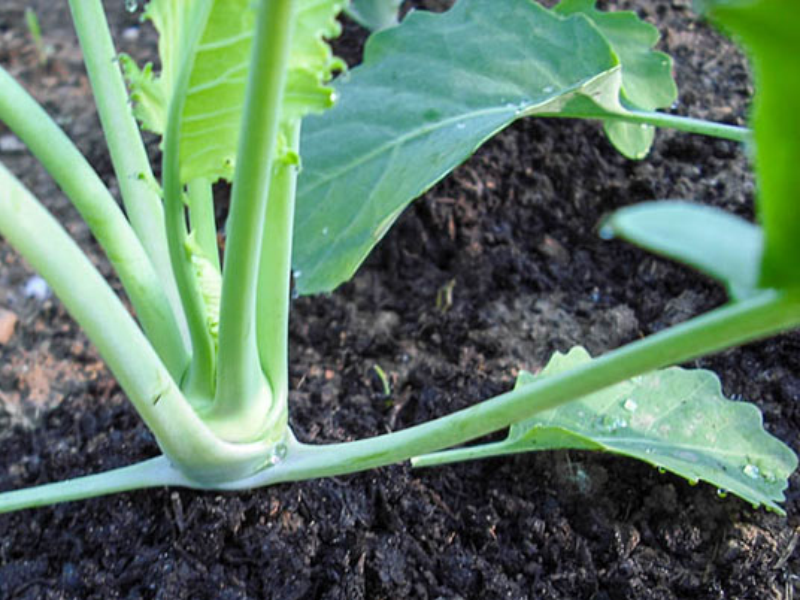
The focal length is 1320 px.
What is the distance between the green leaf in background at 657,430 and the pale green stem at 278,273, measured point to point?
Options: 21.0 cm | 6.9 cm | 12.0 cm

12.0 cm

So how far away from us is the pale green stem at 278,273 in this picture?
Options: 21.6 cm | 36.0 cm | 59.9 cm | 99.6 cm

36.0 cm

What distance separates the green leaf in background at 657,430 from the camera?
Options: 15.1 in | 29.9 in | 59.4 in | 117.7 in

15.1 in

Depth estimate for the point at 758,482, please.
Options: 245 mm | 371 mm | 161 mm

371 mm

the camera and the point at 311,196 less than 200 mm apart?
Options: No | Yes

No

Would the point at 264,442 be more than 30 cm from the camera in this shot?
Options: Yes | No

Yes

